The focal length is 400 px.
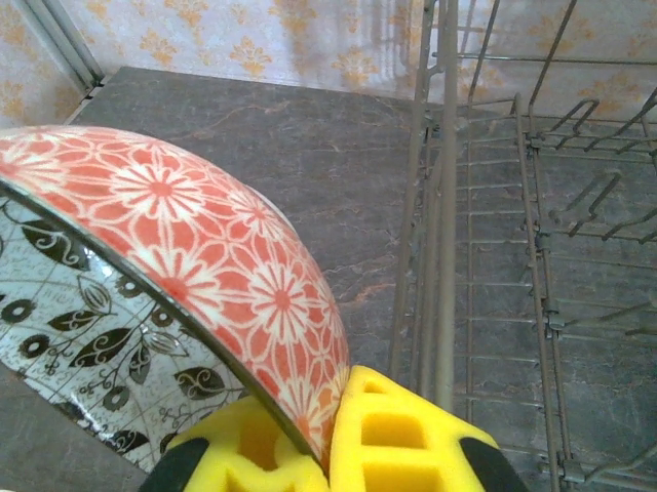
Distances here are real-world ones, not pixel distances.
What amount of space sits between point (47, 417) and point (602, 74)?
2.031 ft

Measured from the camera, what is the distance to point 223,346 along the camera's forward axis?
2.16 inches

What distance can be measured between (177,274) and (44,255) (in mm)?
89

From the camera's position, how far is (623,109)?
1.441 ft

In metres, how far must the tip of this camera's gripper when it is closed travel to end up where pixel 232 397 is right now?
0.06

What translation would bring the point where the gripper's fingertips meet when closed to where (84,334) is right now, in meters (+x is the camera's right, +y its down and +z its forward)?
(-0.083, -0.005, 0.039)

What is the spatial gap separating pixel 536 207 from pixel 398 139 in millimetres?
168

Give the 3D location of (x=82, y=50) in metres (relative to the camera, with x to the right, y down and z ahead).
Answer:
(-0.371, -0.285, 0.590)

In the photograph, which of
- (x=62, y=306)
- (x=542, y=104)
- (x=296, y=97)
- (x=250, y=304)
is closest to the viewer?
(x=250, y=304)

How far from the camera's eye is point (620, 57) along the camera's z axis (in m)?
0.40

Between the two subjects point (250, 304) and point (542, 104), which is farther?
point (542, 104)

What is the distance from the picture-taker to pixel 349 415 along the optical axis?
70 millimetres

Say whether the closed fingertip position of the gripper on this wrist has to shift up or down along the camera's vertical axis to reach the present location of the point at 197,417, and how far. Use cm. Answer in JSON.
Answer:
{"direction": "down", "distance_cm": 2.4}

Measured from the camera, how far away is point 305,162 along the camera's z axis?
463mm

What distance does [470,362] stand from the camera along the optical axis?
0.33 m

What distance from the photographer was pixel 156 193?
6.3 cm

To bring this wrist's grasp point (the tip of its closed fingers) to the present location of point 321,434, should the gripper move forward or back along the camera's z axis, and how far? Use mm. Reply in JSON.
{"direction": "back", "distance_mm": 29}

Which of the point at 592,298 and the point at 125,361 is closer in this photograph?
the point at 125,361

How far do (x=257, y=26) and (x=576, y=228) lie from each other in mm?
423

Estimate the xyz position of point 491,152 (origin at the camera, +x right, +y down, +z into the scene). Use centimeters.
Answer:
(17.8, -10.1, 44.8)

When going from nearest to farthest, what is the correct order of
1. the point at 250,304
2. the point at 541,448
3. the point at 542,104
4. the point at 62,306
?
1. the point at 250,304
2. the point at 62,306
3. the point at 541,448
4. the point at 542,104

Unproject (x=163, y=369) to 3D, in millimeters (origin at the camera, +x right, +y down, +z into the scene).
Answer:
(-59, 44, 139)

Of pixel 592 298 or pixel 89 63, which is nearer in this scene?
pixel 592 298

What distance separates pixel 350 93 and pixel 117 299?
45.3 centimetres

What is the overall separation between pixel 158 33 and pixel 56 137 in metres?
0.57

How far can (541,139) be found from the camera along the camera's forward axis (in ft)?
1.45

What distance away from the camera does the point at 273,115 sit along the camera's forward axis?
513 millimetres
